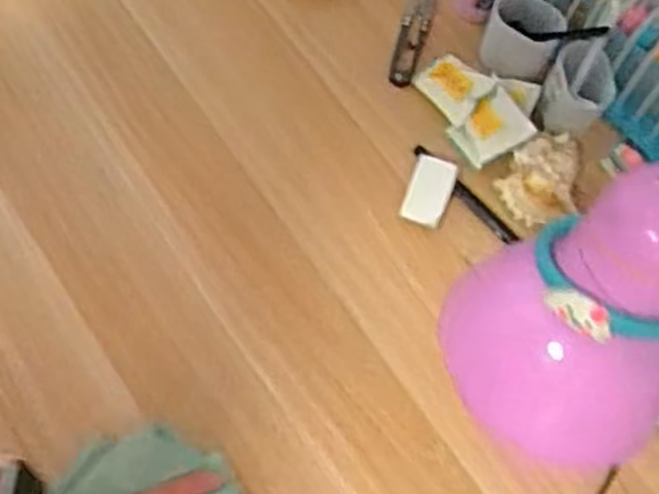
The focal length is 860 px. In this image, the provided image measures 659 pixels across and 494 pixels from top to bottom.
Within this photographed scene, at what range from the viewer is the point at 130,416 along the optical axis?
1.893ft

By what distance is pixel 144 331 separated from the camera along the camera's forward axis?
0.590 metres

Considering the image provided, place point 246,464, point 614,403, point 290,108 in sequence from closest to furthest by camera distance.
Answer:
point 614,403, point 246,464, point 290,108

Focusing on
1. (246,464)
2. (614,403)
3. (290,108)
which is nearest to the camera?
(614,403)

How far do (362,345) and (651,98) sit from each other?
0.852ft

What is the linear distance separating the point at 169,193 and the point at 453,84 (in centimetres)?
22.3

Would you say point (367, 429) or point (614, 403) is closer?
point (614, 403)

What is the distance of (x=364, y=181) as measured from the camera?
0.620 meters

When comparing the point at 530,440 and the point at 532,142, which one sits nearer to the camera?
the point at 530,440

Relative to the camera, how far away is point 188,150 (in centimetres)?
62.5

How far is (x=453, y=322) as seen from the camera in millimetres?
404

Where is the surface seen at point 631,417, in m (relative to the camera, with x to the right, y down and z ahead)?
(0.135, 0.076, 0.392)

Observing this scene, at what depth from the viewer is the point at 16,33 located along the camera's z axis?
2.141ft

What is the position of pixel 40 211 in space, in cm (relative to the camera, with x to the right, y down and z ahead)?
(-20.6, -2.5, 60.3)

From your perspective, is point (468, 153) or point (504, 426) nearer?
point (504, 426)

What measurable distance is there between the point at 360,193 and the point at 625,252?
29.4 cm

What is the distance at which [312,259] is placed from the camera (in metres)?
0.605

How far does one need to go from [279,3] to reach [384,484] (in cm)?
36.7

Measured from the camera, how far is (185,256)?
1.985ft

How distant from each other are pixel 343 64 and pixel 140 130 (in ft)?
0.532

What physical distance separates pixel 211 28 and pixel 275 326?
0.784 feet

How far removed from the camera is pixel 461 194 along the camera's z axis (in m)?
0.616

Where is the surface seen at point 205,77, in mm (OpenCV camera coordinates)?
(-95, -129, 641)
